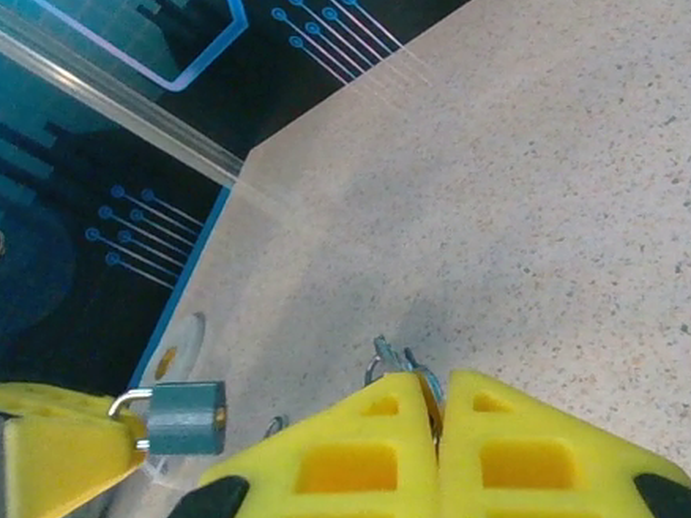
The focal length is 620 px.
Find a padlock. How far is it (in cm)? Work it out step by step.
Pixel: (183, 417)
Edges: (168, 384), (168, 454)
Apparent size = 454 - 384 = 70 px
Real size ≈ 2.3 cm
Distance = focal length × real size / apparent size = 620 × 2.3 / 70 = 20.4 cm
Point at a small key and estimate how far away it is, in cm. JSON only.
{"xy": [398, 359], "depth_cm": 41.1}
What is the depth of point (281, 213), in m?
0.727
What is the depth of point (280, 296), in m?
0.607
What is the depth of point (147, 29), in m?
0.815
